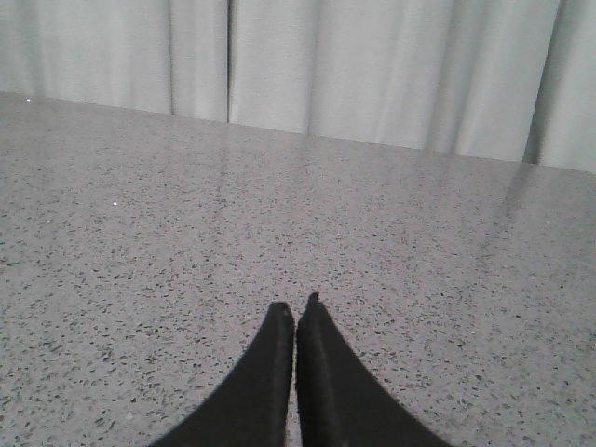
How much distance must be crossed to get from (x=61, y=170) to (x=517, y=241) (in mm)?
386

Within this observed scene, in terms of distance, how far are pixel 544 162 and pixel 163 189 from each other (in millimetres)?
501

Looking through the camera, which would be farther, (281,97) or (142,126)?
(281,97)

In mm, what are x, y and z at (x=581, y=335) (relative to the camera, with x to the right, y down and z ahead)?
(169, 78, 276)

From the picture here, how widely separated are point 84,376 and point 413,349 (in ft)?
0.520

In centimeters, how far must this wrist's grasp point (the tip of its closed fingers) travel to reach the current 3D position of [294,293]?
15.8

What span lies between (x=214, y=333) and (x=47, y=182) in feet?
0.727

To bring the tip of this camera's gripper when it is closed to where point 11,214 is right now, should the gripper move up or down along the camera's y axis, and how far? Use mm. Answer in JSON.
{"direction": "up", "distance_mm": 27}

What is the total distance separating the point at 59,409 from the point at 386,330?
16.1 cm

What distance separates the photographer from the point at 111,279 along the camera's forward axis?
10.35 inches

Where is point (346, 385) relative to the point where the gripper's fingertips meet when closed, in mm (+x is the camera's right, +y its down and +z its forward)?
(8, -3, -39)

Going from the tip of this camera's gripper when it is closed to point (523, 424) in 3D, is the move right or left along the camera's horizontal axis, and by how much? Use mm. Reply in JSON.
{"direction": "right", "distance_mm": 102}

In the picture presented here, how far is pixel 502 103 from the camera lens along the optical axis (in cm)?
57.2

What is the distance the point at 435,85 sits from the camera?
0.567m

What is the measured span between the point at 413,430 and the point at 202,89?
54.2 centimetres

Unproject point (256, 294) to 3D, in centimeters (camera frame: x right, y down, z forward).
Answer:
(-2.5, 5.2, 26.7)

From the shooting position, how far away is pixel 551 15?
53.6 cm

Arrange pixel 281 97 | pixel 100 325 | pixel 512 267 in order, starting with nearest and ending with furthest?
pixel 100 325 < pixel 512 267 < pixel 281 97

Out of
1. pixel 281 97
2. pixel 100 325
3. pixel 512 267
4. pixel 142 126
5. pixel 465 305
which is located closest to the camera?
pixel 100 325

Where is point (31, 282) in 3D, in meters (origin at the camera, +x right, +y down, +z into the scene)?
(-0.145, 0.042, 0.252)

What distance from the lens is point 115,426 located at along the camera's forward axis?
180 mm

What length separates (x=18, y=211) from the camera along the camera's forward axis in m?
0.318

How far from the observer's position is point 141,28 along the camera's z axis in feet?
1.748

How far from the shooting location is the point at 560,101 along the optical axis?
0.587 meters

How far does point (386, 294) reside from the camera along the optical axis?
0.286 meters

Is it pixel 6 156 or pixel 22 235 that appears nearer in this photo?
pixel 22 235

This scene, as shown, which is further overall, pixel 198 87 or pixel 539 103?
pixel 539 103
